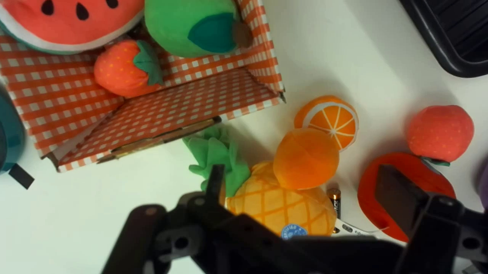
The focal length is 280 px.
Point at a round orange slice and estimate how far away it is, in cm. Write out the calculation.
Pixel: (328, 114)
Opposite edges: (304, 106), (356, 133)
Size in pixels = √((356 - 304)² + (133 - 106)²) = 59 px
Physical size ≈ 5.2 cm
Depth = focal length · physical size / size in pixels = 280 · 5.2 / 59 = 24.7 cm
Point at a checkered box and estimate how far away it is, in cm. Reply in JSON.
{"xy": [90, 126], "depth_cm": 23.8}
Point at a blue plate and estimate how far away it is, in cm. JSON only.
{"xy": [12, 140], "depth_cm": 27.7}
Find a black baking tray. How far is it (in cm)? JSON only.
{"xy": [450, 20], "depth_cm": 25.8}
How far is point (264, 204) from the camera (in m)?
0.231
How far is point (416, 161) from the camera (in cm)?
25.8
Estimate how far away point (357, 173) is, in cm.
30.1
